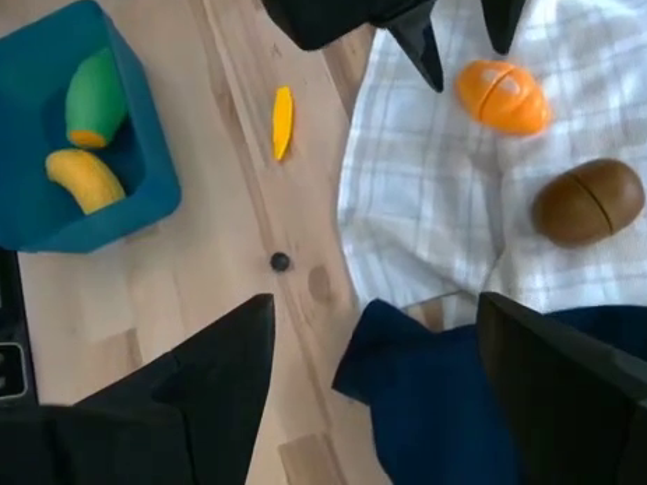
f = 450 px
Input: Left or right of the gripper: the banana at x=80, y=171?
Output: Left, judging by the image.
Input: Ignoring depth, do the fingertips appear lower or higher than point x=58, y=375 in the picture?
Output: In the picture, the fingertips appear higher than point x=58, y=375.
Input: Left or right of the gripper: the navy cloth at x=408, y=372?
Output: Right, judging by the image.
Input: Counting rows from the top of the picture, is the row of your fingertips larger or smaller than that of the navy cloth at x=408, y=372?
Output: The row number is smaller for the fingertips.
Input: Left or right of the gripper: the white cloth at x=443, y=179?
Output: Right, judging by the image.
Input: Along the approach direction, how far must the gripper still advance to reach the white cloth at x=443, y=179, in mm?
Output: The white cloth at x=443, y=179: 245 millimeters.
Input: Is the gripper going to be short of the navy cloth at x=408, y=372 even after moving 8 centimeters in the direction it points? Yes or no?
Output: Yes
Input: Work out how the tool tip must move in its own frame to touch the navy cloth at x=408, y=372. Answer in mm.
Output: In the end effector's own frame, reaching the navy cloth at x=408, y=372 takes a move of 32 millimeters to the right, 123 millimeters down and 136 millimeters forward.
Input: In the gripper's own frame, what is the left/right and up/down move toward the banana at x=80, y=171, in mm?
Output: Aligning the claw with the banana at x=80, y=171 in the end effector's frame takes 221 millimeters to the left and 25 millimeters down.
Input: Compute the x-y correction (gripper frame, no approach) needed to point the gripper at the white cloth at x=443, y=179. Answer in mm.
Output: It's 69 millimeters to the right and 28 millimeters down in the gripper's frame.
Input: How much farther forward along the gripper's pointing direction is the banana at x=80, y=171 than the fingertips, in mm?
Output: That'd be 262 millimeters.
